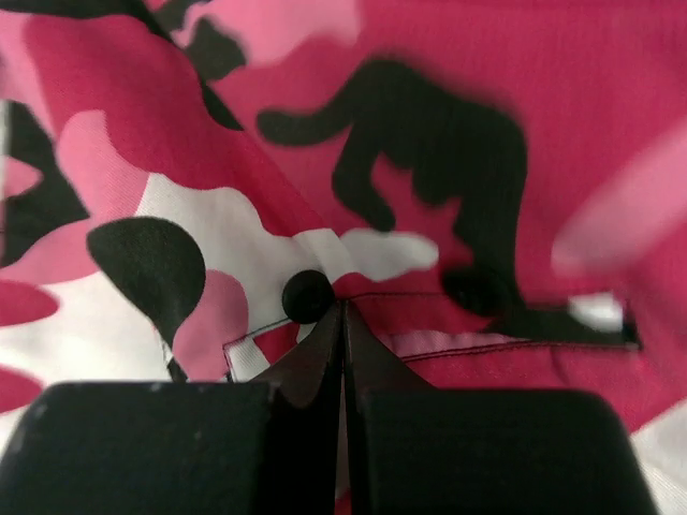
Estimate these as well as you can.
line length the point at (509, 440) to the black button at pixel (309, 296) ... 0.117 meters
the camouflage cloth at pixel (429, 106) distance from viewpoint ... 0.135 meters
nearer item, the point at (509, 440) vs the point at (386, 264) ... the point at (509, 440)
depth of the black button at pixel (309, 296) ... 0.147 meters
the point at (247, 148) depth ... 0.144 meters
